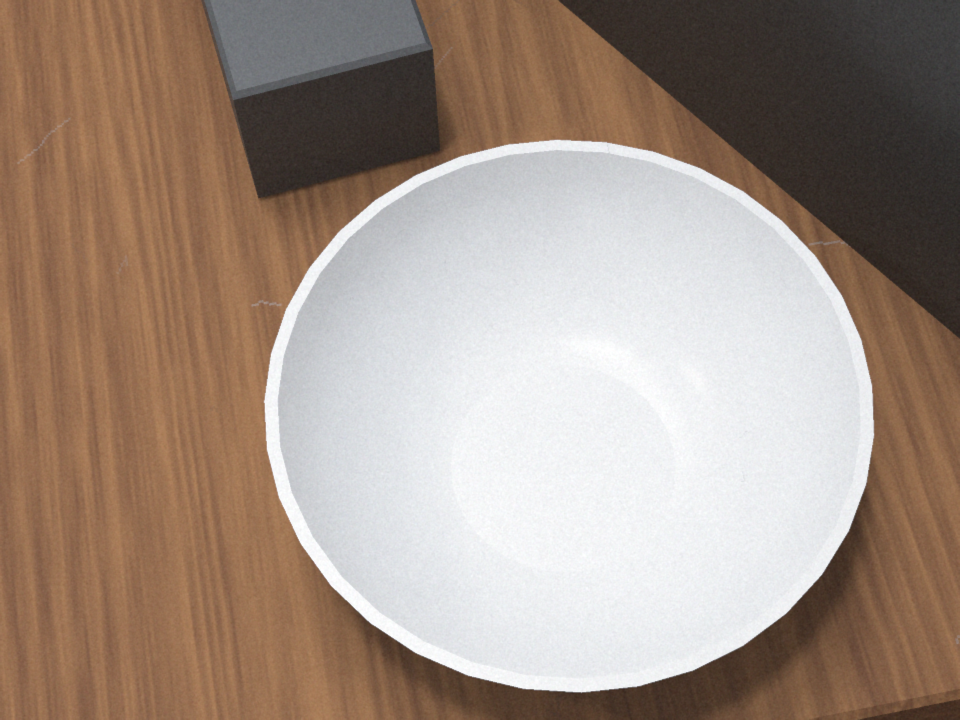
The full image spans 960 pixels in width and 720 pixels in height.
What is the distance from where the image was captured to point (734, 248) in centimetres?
42.6

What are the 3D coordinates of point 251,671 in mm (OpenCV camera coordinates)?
(-56, 77, 415)

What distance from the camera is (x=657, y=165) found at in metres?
0.424

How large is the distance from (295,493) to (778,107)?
16.8 cm

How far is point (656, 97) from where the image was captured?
48.9 centimetres

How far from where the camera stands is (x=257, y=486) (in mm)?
437

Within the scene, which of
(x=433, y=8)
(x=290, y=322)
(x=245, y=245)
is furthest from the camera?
(x=433, y=8)

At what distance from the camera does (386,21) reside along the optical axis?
44.0 cm

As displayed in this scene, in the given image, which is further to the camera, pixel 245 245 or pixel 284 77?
pixel 245 245

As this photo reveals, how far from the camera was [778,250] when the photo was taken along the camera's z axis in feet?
1.365

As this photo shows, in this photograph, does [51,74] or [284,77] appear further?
[51,74]

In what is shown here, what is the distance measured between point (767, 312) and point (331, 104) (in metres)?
0.127

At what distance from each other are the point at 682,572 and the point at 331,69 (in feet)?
0.512

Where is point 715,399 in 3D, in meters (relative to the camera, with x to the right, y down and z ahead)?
(0.061, 0.010, 0.436)

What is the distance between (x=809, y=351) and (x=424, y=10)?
0.168 m

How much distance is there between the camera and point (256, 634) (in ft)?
1.375

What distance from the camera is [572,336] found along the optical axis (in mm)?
449
